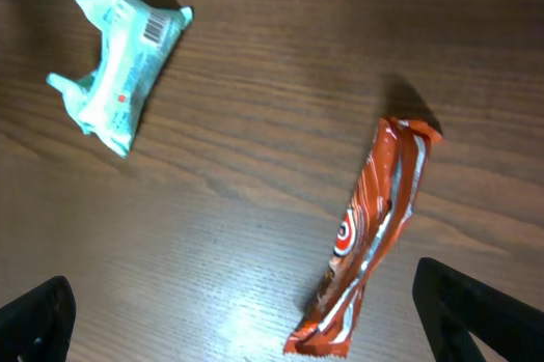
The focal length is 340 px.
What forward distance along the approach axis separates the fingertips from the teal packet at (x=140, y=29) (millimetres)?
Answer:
187 millimetres
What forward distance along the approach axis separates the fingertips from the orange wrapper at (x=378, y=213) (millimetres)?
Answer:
103 millimetres
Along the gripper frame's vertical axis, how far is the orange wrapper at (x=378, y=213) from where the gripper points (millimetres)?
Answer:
down 34 millimetres
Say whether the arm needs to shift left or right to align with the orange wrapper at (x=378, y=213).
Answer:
right
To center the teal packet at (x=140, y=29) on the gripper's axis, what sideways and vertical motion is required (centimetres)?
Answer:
left 6.7 centimetres, up 6.6 centimetres
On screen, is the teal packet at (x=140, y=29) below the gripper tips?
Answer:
no
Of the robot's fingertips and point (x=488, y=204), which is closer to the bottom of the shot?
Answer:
the robot's fingertips
